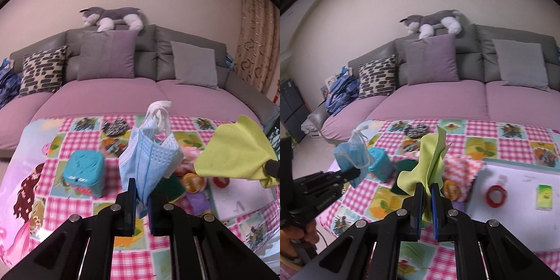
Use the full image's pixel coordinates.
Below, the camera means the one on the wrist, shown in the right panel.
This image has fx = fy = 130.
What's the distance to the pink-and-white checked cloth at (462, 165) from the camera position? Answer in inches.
11.8 in.
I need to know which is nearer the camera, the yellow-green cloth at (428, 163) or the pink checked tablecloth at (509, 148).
The yellow-green cloth.
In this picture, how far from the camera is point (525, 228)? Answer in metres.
0.182 m.
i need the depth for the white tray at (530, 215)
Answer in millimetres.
198 mm.
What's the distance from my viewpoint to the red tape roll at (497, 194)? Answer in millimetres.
278 mm.
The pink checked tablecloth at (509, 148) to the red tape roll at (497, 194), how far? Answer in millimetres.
179 mm.
